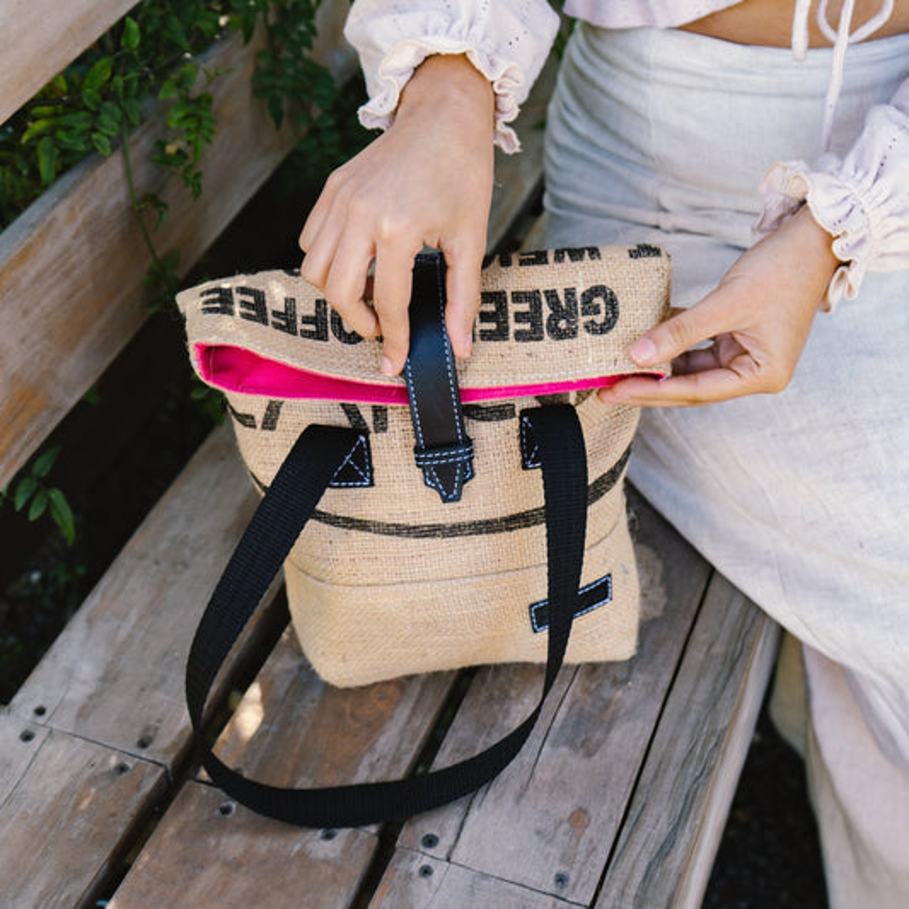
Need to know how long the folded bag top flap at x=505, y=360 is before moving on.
25.1 centimetres
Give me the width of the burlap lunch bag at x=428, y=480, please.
28.0 centimetres
